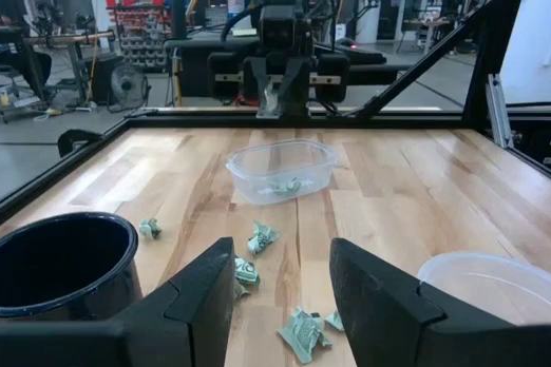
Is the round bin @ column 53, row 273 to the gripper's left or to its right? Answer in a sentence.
The answer is left.

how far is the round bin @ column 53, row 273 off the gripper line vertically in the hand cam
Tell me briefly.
Just 0.10 metres down.

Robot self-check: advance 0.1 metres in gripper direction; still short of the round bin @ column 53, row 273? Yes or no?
yes

